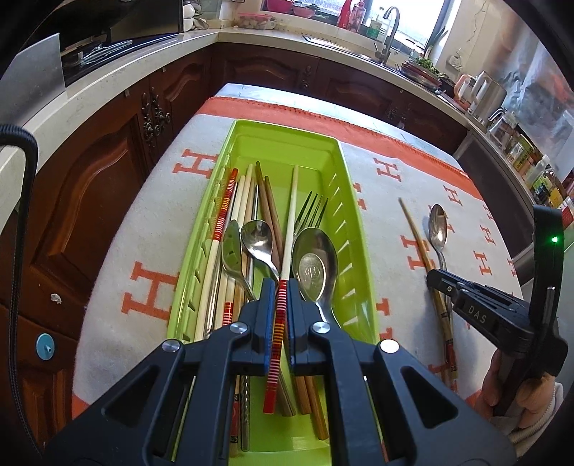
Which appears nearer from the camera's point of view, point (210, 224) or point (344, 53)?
point (210, 224)

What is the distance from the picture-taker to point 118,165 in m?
0.28

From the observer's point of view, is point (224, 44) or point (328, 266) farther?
point (224, 44)

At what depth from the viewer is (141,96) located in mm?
281

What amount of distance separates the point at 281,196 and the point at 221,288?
11.2 centimetres

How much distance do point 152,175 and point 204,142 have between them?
82mm

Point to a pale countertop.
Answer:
(108, 77)

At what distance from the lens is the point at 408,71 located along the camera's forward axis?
72.6 centimetres

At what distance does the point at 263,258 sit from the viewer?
162 mm

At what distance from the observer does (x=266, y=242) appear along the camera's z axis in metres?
0.17

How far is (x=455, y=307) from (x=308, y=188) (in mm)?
186

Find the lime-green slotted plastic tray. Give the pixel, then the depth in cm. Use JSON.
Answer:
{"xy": [353, 229], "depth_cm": 16.3}

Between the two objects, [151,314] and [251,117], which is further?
[251,117]

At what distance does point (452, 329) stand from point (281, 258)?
201 mm

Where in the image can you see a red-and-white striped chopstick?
(291,215)

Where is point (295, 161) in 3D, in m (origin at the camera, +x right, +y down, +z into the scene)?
(0.016, -0.074, 0.252)

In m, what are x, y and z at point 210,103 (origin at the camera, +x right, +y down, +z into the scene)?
(-0.120, -0.207, 0.323)

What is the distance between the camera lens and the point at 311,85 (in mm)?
649

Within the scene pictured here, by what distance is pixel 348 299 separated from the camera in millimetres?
147

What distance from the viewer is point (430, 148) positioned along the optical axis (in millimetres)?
461
